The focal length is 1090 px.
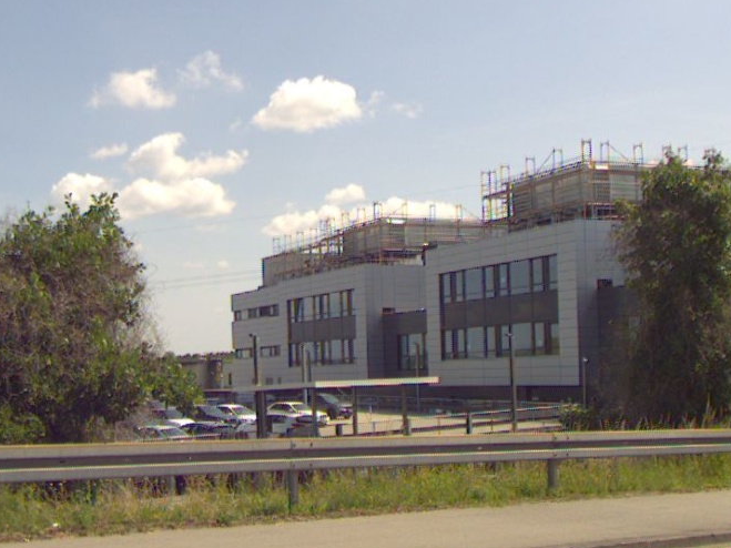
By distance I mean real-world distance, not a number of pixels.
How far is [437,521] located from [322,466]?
3.45 meters

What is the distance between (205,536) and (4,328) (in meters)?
4.62

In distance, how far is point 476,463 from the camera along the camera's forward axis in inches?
540

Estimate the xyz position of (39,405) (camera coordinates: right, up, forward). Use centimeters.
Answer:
(-373, -142, 1201)

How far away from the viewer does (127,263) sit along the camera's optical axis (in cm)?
1453

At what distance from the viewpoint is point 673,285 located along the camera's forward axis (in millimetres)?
20312

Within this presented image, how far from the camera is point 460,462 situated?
13544mm

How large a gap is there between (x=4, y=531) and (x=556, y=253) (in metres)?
70.2

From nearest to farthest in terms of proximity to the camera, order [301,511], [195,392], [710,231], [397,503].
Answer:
[301,511] → [397,503] → [195,392] → [710,231]

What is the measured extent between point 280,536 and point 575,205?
248ft

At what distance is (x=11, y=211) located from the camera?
13444mm

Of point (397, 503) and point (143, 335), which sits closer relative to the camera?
point (397, 503)

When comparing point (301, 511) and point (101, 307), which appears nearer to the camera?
point (301, 511)

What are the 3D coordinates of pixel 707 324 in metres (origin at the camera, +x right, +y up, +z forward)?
(5.79, -0.90, 20.14)

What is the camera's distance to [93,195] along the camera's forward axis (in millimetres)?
14757

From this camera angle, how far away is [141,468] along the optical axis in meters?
9.97

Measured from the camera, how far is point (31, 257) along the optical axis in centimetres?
1304

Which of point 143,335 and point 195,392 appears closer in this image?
point 195,392

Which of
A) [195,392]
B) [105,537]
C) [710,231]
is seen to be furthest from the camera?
[710,231]

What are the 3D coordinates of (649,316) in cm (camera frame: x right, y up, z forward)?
(498, -79, 2077)

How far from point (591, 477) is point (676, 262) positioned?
6.60 metres

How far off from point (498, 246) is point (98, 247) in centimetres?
6938

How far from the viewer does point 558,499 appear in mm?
12142
